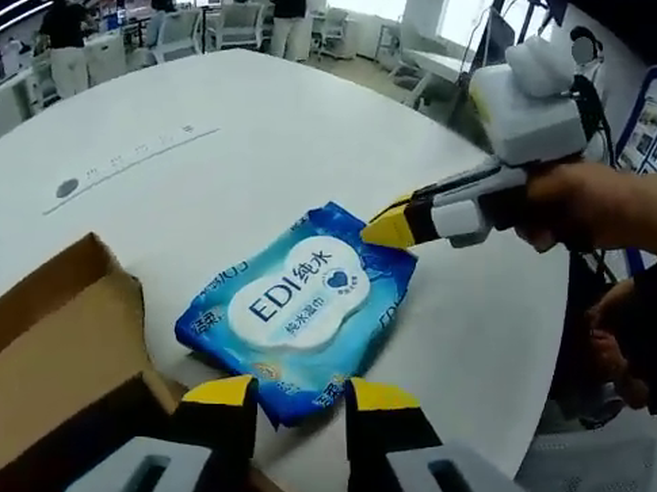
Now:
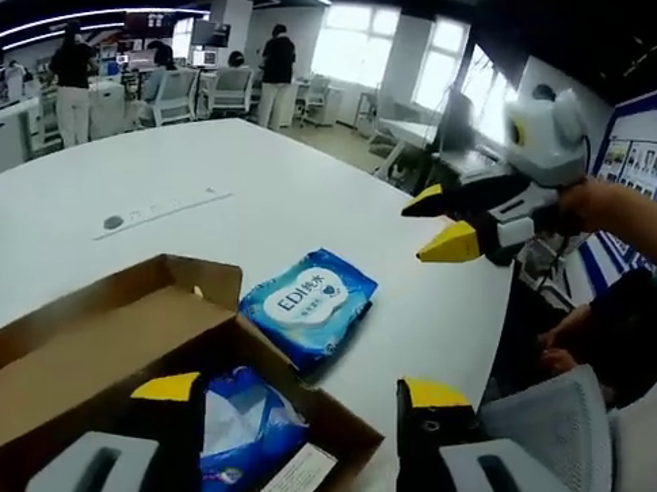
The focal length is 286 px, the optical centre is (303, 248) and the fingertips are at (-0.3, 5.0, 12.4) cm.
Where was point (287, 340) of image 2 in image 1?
[264, 378]
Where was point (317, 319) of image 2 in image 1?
[314, 338]
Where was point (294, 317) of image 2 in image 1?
[275, 336]
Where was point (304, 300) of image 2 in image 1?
[294, 300]
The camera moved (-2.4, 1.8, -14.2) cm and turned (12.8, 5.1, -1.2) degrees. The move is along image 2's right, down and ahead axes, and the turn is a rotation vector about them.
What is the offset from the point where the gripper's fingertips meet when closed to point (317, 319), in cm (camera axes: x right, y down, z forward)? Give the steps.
In image 1: (314, 338)
Lens distortion: small
Without the rotation = (314, 338) rotated by (-12.8, -5.1, 1.2) degrees = (285, 415)
Disparity in y = 415 − 319 = 96 px
Pixels from centre = 415 − 248 = 167 px
Depth = (focal length × move down − pixels from centre × move ahead) / disparity = (286 × 1.8 − 167 × (-14.2)) / 96 = (514.8 − (-2371.4)) / 96 = 2886.2 / 96 = 30.1 cm
Right of the camera ≈ 1.5 cm
Down from the camera ≈ 7.6 cm
From the fingertips = (right, down, depth) − fingertips = (1.5, 7.6, 30.1) − (-0.3, 5.0, 12.4) = (1.8, 2.6, 17.7) cm
Between the fingers? no
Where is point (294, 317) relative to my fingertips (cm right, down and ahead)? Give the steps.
In image 1: (275, 336)
Lens distortion: small
Without the rotation = (275, 336) rotated by (-12.8, -5.1, 1.2) degrees = (242, 413)
Disparity in y = 413 − 317 = 96 px
Pixels from centre = 413 − 248 = 165 px
Depth = (focal length × move down − pixels from centre × move ahead) / disparity = (286 × 1.8 − 165 × (-14.2)) / 96 = (514.8 − (-2343)) / 96 = 2857.8 / 96 = 29.8 cm
Right of the camera ≈ -0.9 cm
Down from the camera ≈ 7.4 cm
From the fingertips = (right, down, depth) − fingertips = (-0.9, 7.4, 29.8) − (-0.3, 5.0, 12.4) = (-0.6, 2.4, 17.4) cm
Between the fingers? no
